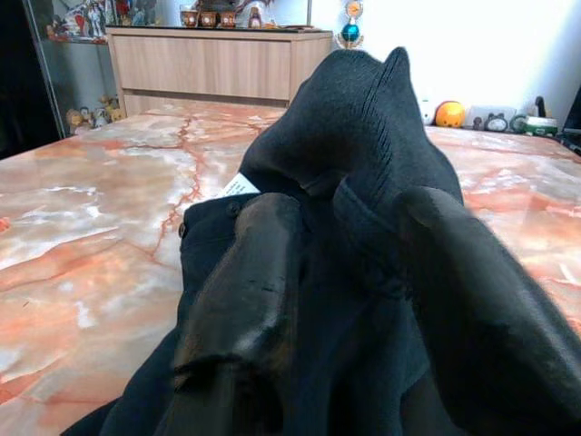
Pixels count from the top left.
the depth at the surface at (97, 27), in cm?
145.8 cm
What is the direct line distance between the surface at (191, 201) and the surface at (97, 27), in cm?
144.3 cm
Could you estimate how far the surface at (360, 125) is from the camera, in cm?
11.3 cm
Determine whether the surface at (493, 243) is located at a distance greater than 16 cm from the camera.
No
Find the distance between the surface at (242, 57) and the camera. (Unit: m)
0.994 m
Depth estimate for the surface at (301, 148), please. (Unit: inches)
5.6 in
